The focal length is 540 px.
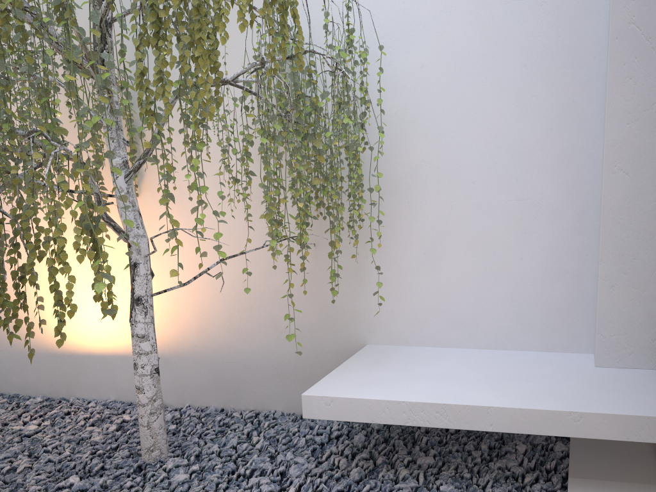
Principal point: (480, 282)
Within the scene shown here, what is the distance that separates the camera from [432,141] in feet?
8.43

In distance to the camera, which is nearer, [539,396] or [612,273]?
[539,396]

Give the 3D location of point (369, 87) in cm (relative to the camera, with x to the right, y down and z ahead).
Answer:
(-55, -93, 258)

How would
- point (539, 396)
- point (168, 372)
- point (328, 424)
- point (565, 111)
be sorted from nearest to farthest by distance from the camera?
point (539, 396), point (565, 111), point (328, 424), point (168, 372)

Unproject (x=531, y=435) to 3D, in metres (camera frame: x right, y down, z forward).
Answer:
(0.27, 0.76, 2.65)

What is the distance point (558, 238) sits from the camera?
8.34ft

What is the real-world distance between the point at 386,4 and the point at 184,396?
7.78 ft

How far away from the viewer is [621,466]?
232 cm

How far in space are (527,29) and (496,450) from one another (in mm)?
1926

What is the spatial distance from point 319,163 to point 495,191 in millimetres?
810

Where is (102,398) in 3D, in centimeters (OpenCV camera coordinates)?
(-223, 69, 320)

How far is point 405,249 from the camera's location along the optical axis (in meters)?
2.69

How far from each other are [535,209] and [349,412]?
1221mm

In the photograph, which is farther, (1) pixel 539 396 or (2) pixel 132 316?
(2) pixel 132 316

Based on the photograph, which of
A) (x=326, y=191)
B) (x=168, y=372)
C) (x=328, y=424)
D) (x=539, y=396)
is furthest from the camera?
(x=168, y=372)

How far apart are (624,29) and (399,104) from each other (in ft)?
3.47

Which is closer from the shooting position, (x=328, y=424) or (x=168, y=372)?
(x=328, y=424)

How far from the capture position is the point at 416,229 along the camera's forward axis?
105 inches

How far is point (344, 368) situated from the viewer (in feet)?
8.06

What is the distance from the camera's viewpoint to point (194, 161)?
64.1 inches

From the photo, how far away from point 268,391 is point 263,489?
0.85 m

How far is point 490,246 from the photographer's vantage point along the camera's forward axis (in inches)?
103

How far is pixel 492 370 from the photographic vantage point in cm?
240
